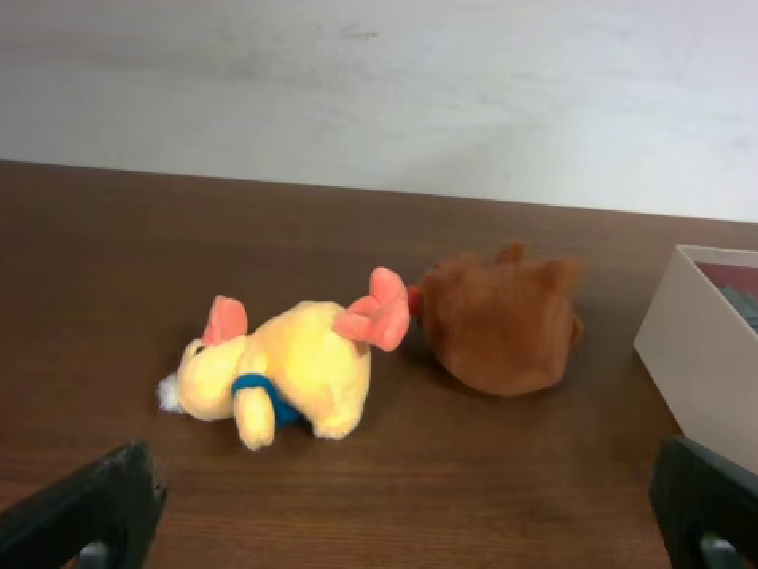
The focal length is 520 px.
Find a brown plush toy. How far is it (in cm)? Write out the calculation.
Pixel: (492, 305)
Opposite edges: (424, 327), (575, 315)
Size in pixels = √((575 − 424)² + (327 − 315)²) = 151 px
Actual size ≈ 9.9 cm
Distance = focal length × actual size ÷ size in pixels = 520 × 9.9 ÷ 151 = 34.1 cm
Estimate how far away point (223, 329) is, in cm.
30.6
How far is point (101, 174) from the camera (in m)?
0.596
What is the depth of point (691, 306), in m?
0.336
